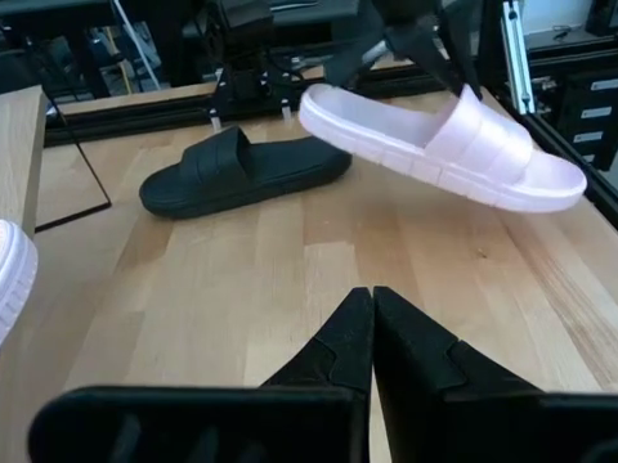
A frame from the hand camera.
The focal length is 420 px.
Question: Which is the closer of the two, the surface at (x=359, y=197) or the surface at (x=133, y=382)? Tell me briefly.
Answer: The surface at (x=133, y=382), I think.

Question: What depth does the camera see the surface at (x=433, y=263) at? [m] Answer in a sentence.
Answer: The depth is 0.361 m.

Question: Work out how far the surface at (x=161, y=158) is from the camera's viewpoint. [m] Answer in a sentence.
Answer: The depth is 0.582 m.

